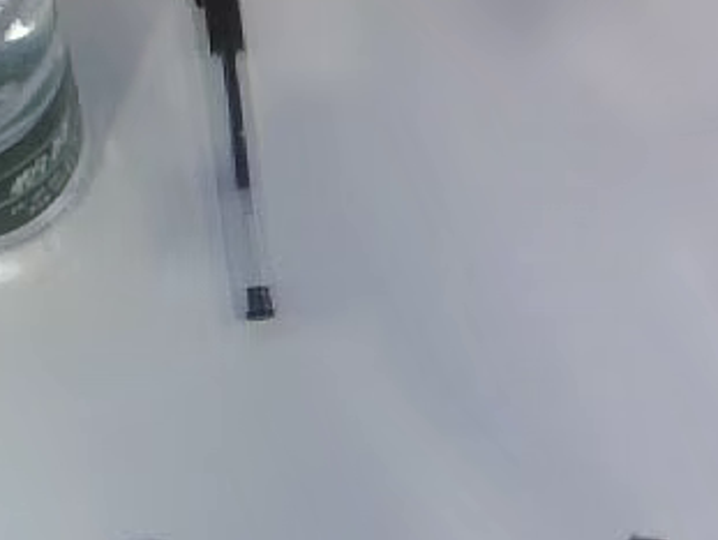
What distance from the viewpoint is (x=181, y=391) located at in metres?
0.324

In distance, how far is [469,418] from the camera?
0.337 metres

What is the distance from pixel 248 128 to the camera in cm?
34.8

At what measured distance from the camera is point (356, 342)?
337mm

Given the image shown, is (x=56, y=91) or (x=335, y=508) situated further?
(x=335, y=508)

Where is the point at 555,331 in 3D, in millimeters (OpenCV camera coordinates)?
(61, 19, 349)

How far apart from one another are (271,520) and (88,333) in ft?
0.244

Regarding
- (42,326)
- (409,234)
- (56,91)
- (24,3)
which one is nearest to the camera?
(24,3)

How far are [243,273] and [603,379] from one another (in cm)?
11.5

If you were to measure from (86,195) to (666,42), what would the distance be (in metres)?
0.195

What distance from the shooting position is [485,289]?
1.144 feet

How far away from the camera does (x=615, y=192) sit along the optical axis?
1.197 feet

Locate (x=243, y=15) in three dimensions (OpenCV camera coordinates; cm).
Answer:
(-3.6, -7.9, 35.7)

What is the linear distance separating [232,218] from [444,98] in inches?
3.11

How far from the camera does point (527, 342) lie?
34.7 centimetres

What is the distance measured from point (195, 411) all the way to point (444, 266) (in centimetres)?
8.8

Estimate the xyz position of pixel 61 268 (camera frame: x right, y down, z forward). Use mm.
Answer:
(-85, 0, 327)

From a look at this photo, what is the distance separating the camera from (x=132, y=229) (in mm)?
333

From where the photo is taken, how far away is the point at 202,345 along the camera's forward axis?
329mm

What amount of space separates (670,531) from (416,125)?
0.483 ft

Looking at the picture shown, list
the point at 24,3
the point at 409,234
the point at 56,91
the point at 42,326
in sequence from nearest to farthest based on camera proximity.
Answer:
the point at 24,3, the point at 56,91, the point at 42,326, the point at 409,234

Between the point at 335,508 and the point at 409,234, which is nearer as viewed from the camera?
the point at 335,508

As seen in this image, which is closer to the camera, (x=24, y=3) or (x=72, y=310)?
(x=24, y=3)
